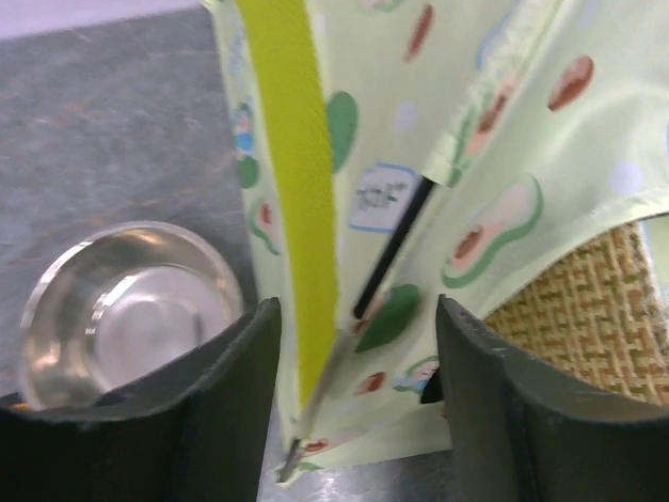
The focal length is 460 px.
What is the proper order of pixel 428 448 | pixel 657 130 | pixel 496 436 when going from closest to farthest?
pixel 496 436 < pixel 657 130 < pixel 428 448

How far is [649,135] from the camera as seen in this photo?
0.440 ft

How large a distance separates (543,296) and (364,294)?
0.262 ft

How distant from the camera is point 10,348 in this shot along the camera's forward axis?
33.3 cm

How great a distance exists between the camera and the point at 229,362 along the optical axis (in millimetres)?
93

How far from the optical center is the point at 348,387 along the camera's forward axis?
180mm

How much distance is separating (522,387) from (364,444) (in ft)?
0.73

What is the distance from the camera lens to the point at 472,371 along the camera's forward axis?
0.10 meters

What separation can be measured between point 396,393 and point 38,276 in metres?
0.28

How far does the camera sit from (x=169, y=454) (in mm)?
63

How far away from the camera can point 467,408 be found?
0.10 metres

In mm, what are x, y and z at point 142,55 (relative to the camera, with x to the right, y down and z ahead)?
(-157, -161, 388)

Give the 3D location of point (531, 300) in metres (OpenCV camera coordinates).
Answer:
(0.078, 0.020, 0.176)

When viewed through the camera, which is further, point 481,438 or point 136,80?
point 136,80

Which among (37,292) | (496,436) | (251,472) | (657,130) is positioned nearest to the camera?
(496,436)

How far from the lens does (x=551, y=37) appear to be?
0.10 meters

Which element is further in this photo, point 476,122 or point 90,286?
point 90,286

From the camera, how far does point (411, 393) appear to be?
0.742ft

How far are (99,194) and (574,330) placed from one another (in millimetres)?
336

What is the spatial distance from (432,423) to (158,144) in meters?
0.28

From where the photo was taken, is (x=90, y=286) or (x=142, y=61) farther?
(x=142, y=61)

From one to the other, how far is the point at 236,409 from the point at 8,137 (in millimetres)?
390

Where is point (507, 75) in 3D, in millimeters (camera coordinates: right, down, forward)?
(38, -39, 99)
